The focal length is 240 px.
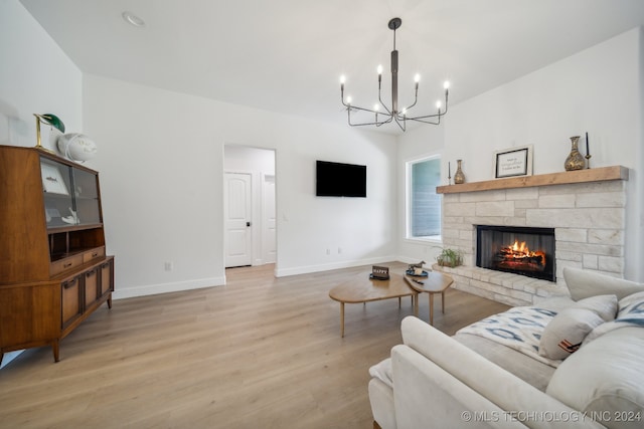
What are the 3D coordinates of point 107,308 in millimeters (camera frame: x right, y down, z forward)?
(-2595, 1143, 2859)

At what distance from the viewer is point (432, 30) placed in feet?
7.49

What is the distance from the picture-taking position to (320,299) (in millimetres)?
3139

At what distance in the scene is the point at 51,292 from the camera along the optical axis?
1.84 m

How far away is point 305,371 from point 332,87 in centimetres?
339

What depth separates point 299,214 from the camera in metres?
4.45

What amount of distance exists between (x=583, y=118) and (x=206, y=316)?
4.76 meters

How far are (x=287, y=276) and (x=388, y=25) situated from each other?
12.2 feet

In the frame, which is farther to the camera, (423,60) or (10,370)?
(423,60)

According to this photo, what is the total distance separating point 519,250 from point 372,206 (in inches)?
103

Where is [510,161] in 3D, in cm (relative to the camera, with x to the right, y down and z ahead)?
(258, -73, 324)

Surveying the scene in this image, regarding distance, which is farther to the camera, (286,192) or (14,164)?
(286,192)

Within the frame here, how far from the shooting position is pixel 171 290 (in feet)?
11.3

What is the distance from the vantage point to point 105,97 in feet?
10.2

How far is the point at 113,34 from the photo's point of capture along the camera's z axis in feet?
7.75

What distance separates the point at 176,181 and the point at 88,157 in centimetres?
104

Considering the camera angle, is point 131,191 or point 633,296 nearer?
point 633,296

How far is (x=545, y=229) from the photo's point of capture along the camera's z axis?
290 cm

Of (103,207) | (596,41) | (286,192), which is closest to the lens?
(596,41)

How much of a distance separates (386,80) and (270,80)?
1.57 m

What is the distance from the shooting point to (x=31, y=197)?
1795 mm

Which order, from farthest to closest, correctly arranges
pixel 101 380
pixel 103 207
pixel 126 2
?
1. pixel 103 207
2. pixel 126 2
3. pixel 101 380

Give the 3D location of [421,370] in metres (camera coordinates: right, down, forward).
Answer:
(0.36, 0.57, 0.86)
